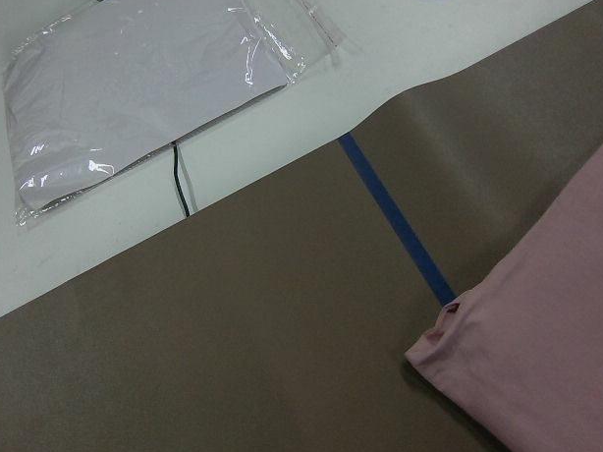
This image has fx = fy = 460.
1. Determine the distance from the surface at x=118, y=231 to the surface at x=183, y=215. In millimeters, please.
I'd say 75 millimeters.
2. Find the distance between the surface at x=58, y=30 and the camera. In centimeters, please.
Maybe 64.8 centimeters.
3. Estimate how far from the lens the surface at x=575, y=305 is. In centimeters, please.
The surface at x=575, y=305 sits about 25.7 centimeters away.
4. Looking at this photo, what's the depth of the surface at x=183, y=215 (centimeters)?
Close to 47.6 centimeters.
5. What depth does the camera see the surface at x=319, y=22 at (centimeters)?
About 54.1 centimeters.
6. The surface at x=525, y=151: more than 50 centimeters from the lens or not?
no
